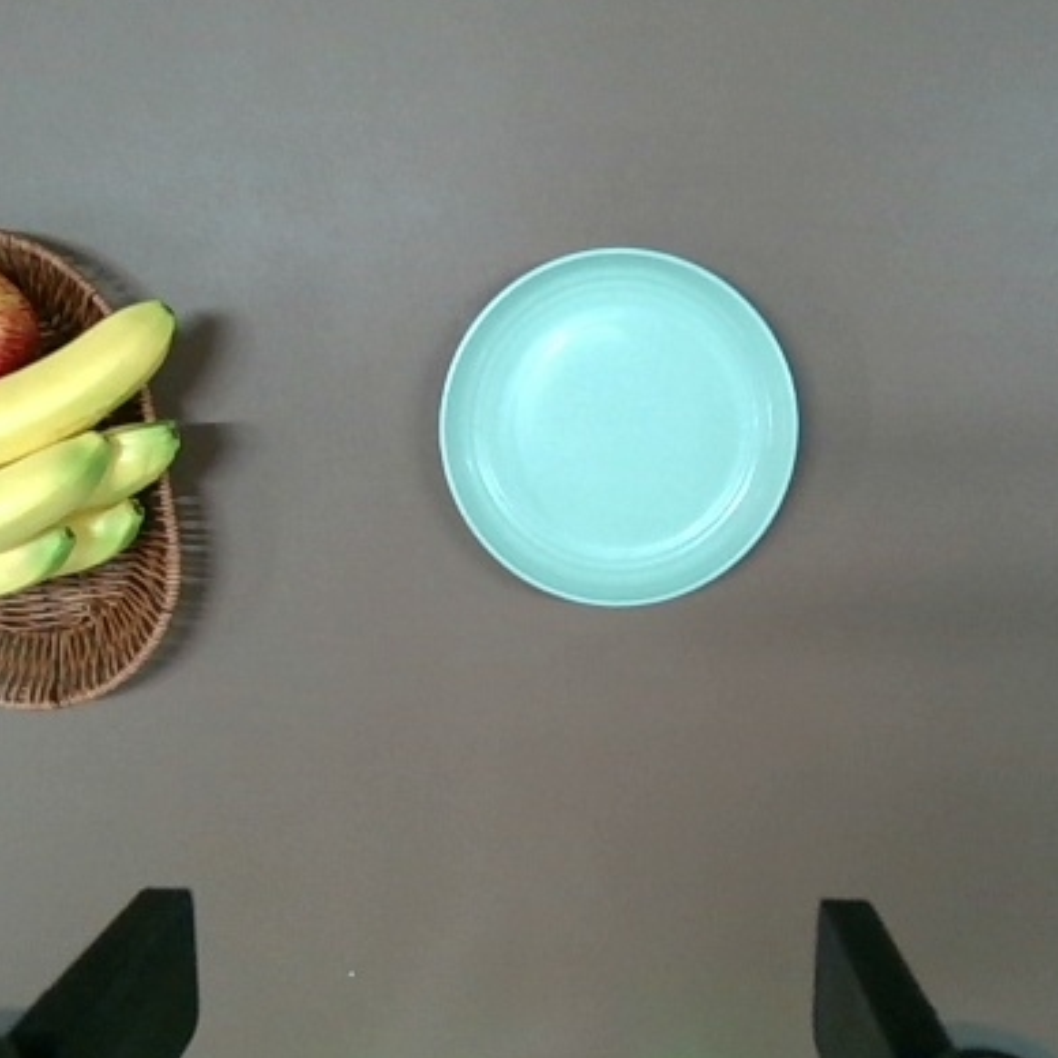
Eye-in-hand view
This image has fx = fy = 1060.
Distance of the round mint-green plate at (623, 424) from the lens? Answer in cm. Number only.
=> 60.5
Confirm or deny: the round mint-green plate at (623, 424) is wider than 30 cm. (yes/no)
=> no
